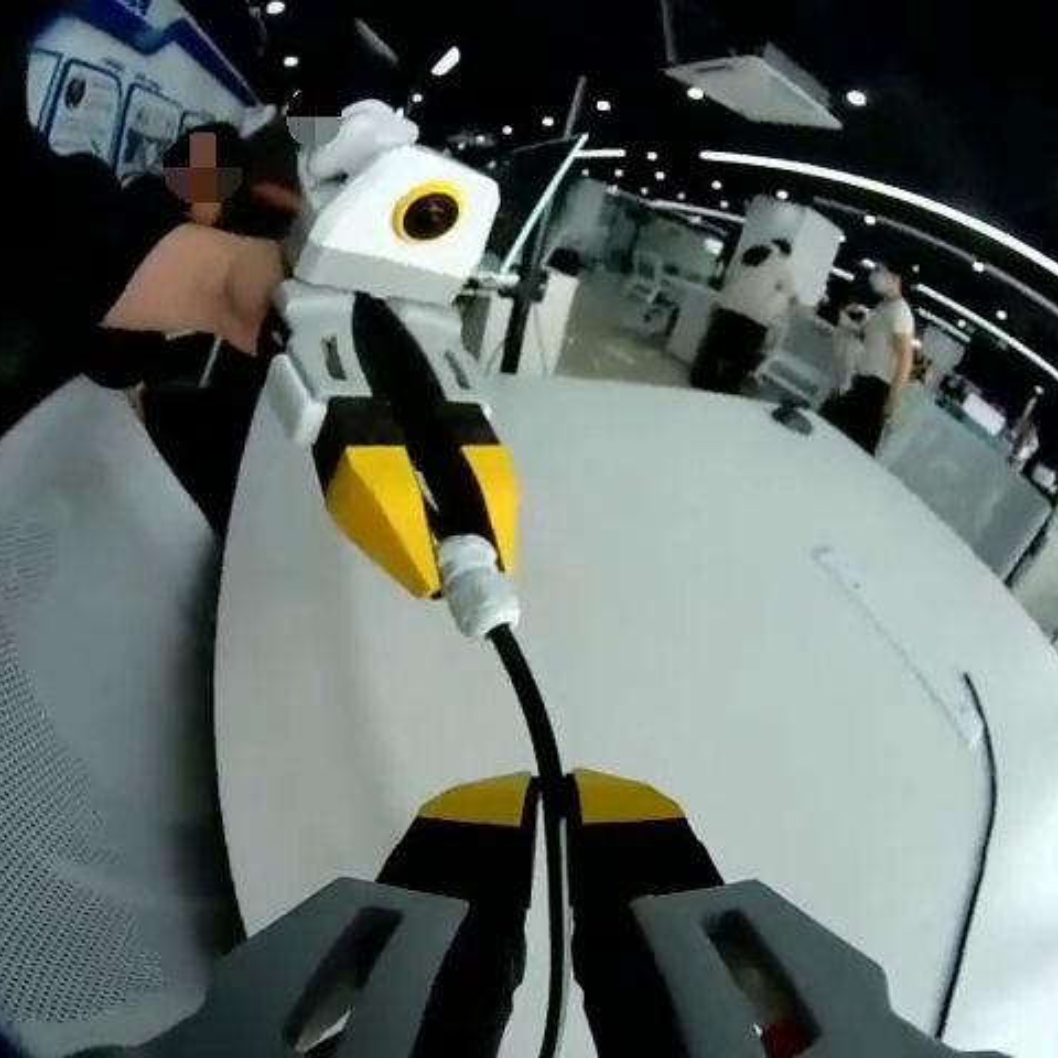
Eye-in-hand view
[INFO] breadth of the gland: 2 cm
